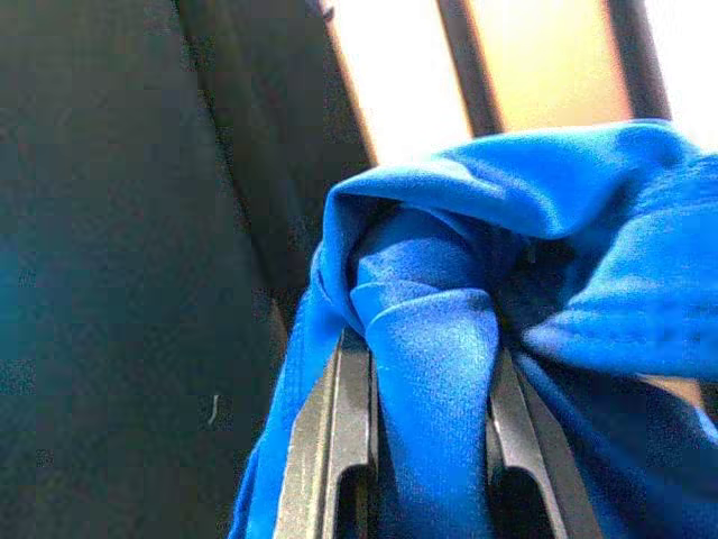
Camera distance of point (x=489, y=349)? In this image, the depth of point (x=489, y=349) is roughly 8.1 cm.
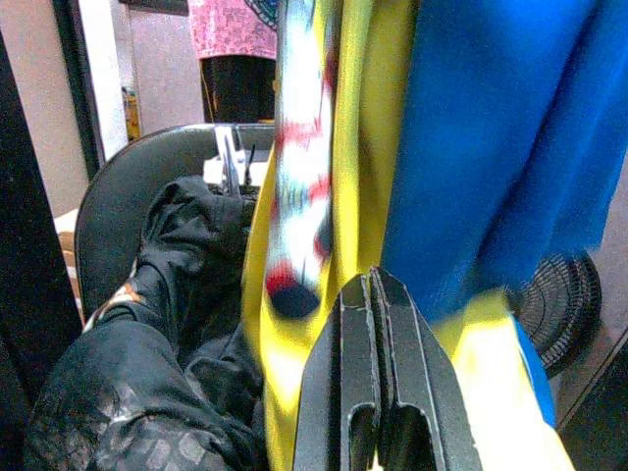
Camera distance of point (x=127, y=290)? In this image, the depth of point (x=127, y=290) is roughly 26.7 cm.
